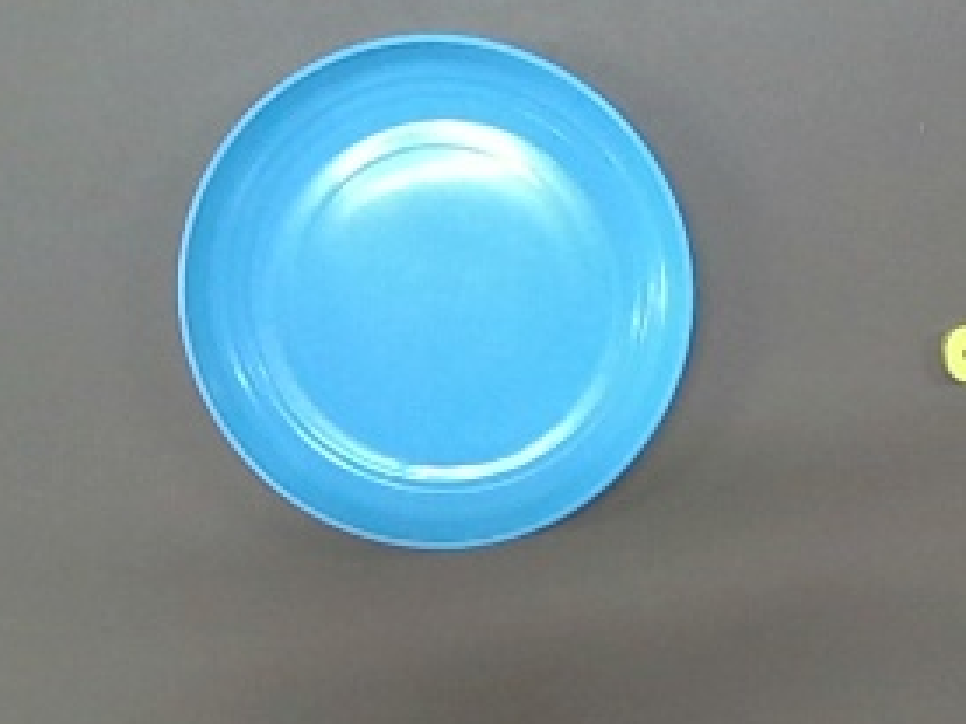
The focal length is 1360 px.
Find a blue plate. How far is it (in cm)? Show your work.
Position in the image: (432, 250)
Edges: (180, 292), (691, 292)
Apparent span = 691 - 180 = 511 px
True span ~ 19.8 cm
Distance from the camera = focal length * true span / apparent span = 1360 * 19.8 / 511 = 52.7 cm
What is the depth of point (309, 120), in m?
0.52
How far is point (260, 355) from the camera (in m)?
0.54
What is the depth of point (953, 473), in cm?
56.1
